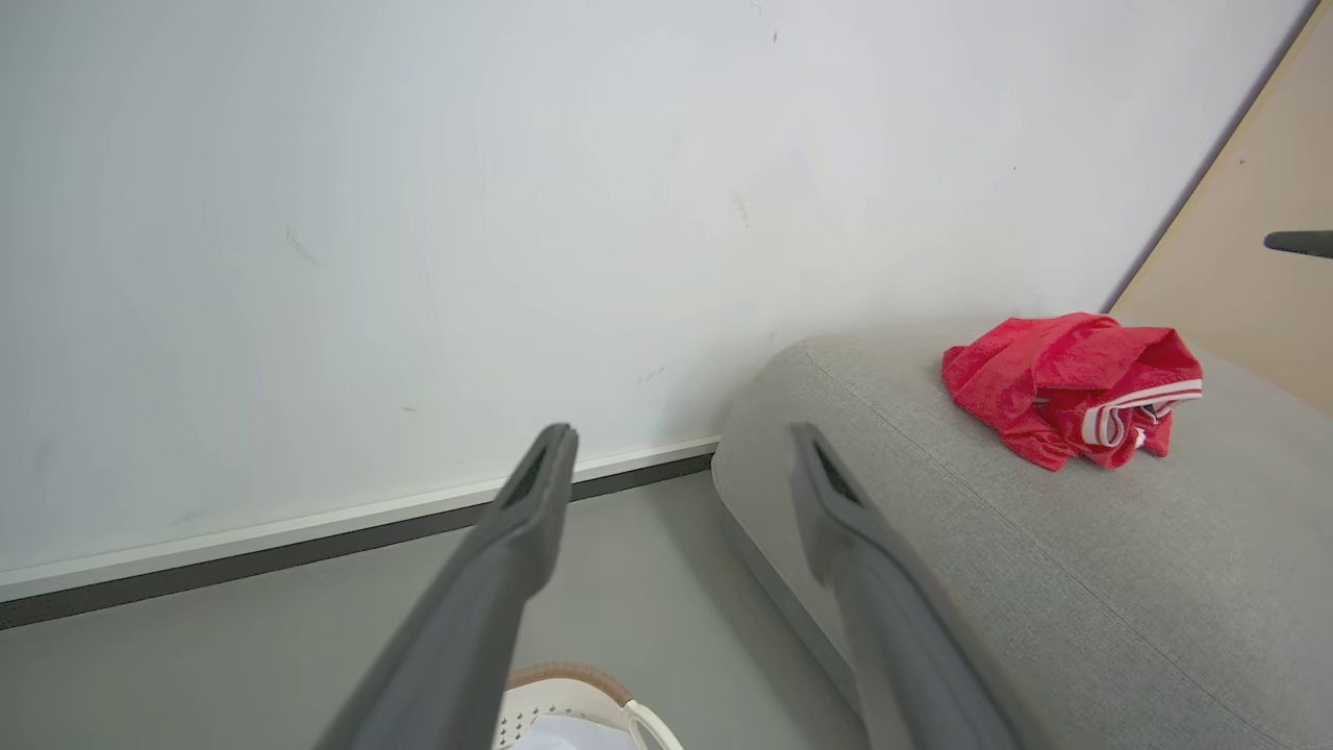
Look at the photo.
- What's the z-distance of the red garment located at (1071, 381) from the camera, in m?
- 0.404 m
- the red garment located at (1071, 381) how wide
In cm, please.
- 11.8 cm
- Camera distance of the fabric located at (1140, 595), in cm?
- 33.7 cm
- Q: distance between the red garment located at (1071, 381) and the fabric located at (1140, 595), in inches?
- 6.4 in
